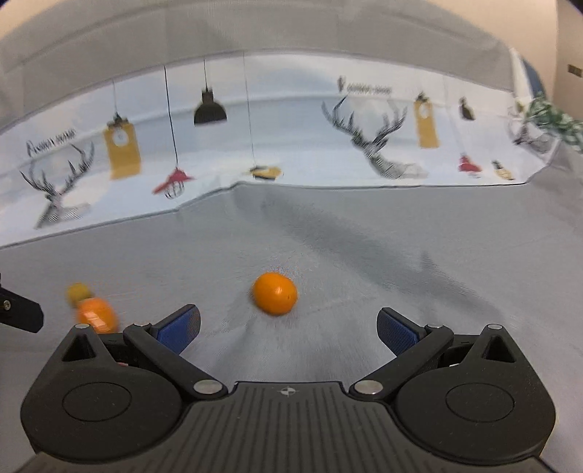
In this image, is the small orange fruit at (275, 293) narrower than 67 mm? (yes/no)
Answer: Yes.
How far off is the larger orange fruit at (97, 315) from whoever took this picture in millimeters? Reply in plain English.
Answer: From the viewpoint of this photo, the larger orange fruit at (97, 315) is 177 mm away.
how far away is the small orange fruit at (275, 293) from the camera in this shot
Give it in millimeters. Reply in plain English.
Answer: The small orange fruit at (275, 293) sits 216 mm from the camera.
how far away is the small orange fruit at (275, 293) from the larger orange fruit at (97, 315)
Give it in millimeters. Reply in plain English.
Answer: Between the larger orange fruit at (97, 315) and the small orange fruit at (275, 293), the distance is 152 mm.
